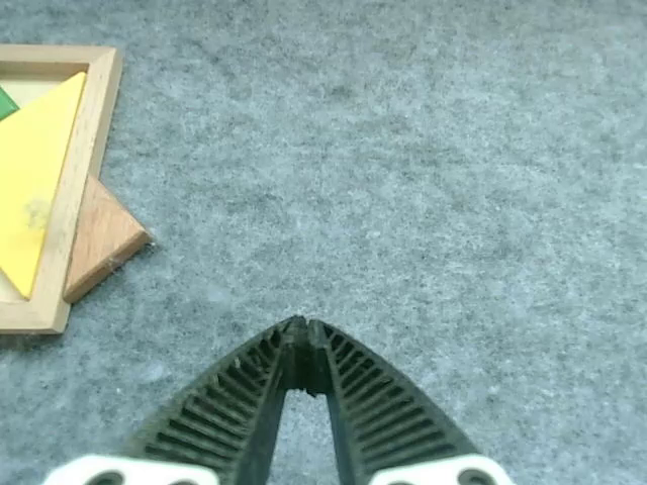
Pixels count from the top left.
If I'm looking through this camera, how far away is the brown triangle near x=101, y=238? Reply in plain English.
The camera is separated from the brown triangle near x=101, y=238 by 6 inches.
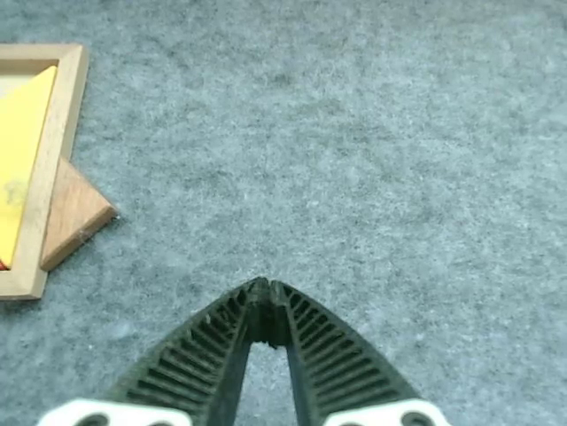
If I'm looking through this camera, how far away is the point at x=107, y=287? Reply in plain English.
The camera is separated from the point at x=107, y=287 by 6 inches.
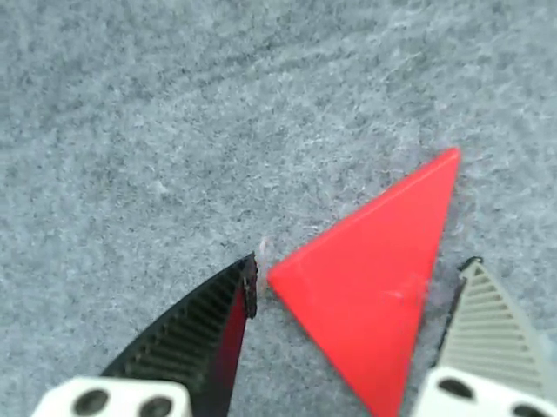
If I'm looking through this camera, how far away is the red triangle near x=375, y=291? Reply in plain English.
The camera is separated from the red triangle near x=375, y=291 by 5 inches.
